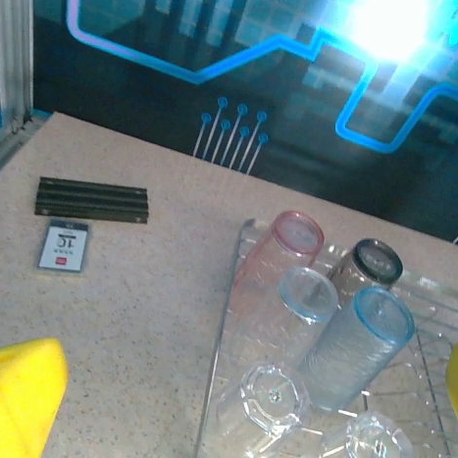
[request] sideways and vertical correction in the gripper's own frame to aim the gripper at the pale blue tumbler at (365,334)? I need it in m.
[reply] Shift 0.106 meters to the right and 0.189 meters down.
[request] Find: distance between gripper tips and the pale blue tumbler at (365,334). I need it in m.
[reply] Around 0.302 meters, I'd say.
